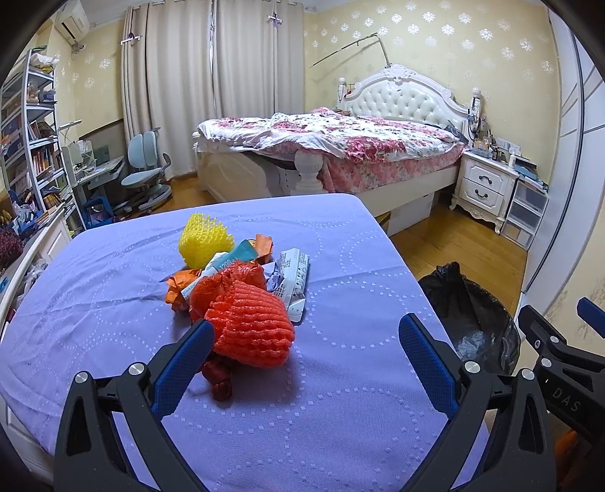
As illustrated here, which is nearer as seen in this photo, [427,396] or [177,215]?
[427,396]

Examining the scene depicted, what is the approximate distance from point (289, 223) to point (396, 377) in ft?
0.94

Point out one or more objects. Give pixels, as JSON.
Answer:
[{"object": "red net", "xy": [251, 327]}]

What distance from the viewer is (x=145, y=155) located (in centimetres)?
183.0

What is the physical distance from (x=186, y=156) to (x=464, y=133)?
10.111ft

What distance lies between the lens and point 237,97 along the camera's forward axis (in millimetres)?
2353

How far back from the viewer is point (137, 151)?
1.77m

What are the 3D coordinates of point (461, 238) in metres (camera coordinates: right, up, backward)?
(1.139, 0.118, -1.393)

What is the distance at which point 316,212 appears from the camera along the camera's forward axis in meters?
0.41

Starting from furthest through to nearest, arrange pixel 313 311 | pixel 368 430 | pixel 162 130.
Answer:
pixel 162 130
pixel 313 311
pixel 368 430

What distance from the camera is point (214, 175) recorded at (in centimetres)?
174.8

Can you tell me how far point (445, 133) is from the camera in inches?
53.41

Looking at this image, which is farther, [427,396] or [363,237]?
[363,237]

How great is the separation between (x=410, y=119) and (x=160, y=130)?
109.81 inches

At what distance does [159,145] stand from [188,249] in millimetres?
2687

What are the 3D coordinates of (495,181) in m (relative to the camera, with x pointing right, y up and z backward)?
(1.512, 0.577, -1.297)

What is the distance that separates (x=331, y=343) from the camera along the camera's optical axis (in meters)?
0.20

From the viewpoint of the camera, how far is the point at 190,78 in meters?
1.88
